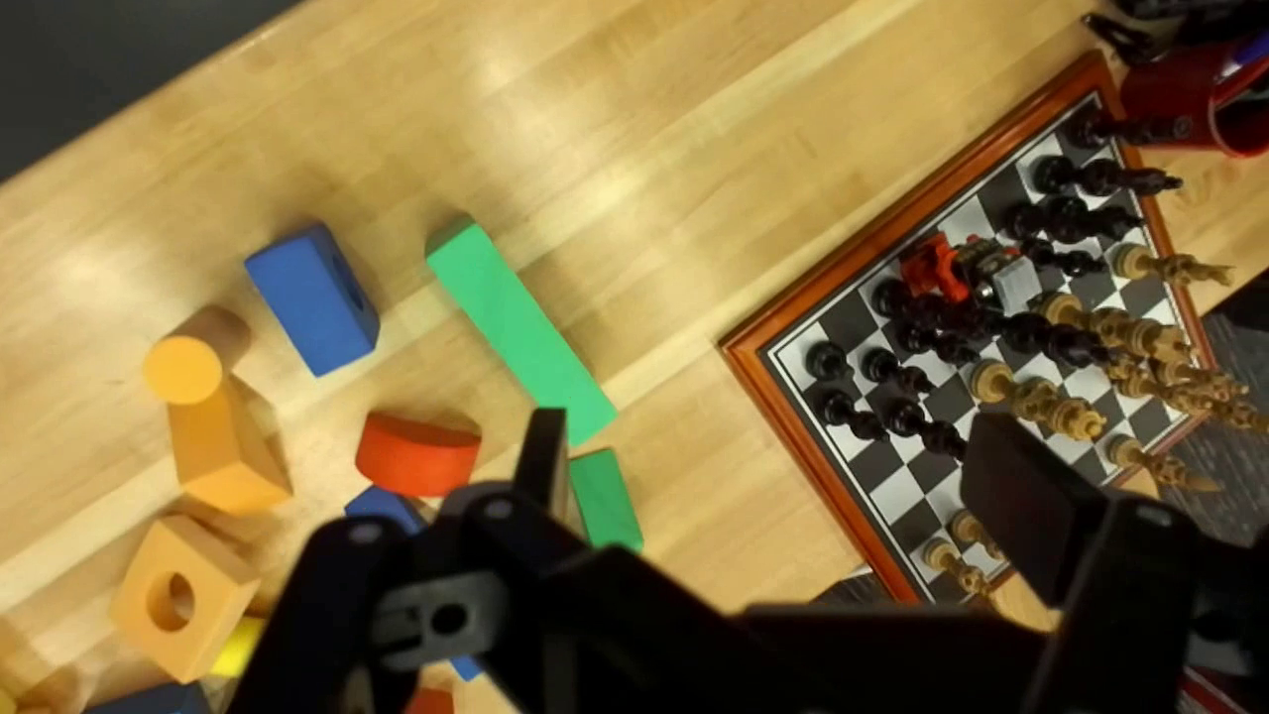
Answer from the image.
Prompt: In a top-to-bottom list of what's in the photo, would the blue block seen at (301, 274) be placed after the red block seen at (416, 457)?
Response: no

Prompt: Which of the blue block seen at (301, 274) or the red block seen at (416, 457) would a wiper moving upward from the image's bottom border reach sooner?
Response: the red block

